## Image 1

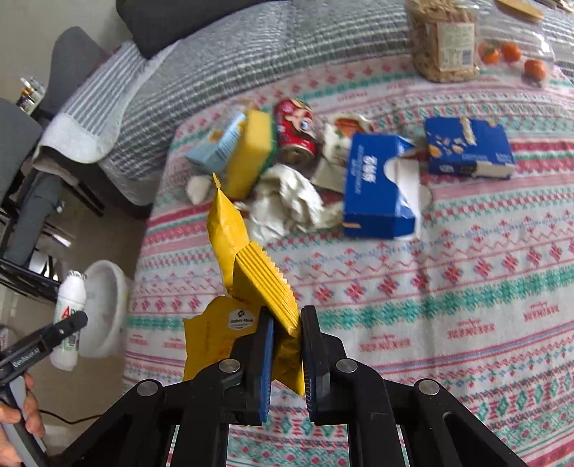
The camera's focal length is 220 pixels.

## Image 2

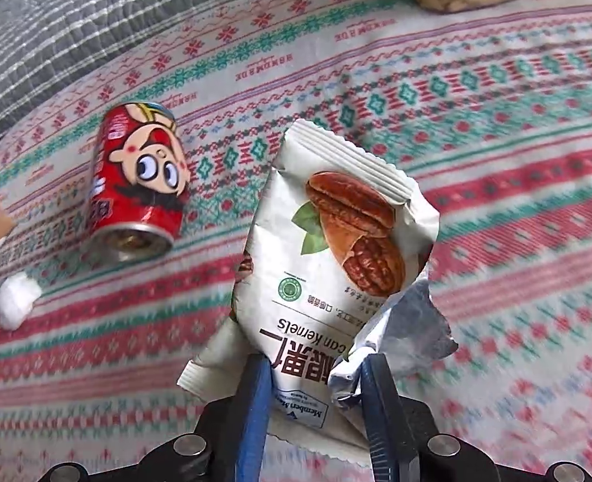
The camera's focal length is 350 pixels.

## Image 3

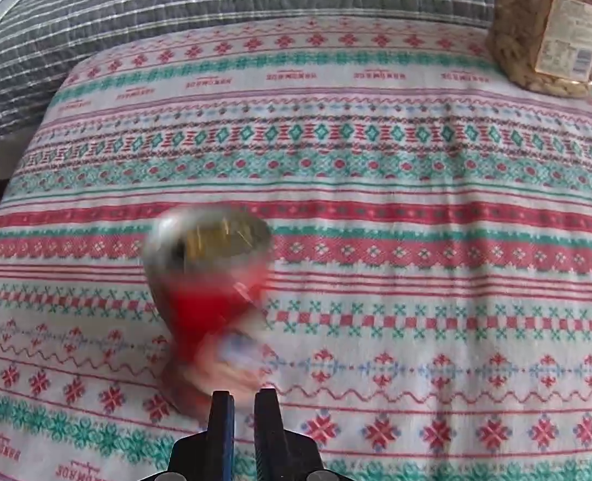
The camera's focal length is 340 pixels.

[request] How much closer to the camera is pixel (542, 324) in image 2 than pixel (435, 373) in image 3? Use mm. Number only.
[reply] 38
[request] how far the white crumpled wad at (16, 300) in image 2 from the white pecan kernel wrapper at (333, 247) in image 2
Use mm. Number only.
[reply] 267
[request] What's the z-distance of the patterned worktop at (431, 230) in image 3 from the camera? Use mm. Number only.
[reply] 221
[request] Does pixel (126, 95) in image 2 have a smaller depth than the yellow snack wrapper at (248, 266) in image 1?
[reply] No
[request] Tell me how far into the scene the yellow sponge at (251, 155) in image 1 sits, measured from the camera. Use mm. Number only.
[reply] 243
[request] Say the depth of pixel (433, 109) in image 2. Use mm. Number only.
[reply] 196
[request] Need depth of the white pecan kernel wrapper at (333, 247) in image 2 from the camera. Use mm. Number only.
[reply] 104
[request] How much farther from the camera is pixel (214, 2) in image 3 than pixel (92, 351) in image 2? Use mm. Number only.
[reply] 145
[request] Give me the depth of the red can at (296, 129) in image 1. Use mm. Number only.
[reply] 265
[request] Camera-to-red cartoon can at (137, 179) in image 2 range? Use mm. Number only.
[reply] 201
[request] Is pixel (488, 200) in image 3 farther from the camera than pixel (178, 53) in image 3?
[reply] No
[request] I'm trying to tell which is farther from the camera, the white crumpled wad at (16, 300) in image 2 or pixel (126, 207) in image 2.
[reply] white crumpled wad at (16, 300) in image 2
